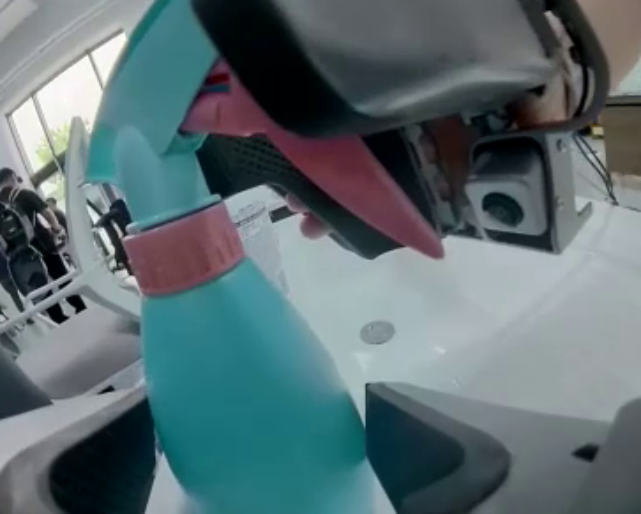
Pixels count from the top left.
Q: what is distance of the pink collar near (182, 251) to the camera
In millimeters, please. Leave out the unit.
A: 60
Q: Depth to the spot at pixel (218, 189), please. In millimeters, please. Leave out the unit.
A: 93
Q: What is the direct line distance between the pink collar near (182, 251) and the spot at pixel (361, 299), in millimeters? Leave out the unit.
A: 511
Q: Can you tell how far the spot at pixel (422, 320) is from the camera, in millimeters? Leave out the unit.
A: 457
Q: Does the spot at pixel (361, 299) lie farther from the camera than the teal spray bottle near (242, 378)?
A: Yes
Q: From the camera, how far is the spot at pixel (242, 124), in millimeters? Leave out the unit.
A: 68
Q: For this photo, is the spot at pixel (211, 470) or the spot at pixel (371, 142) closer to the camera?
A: spot at pixel (211, 470)
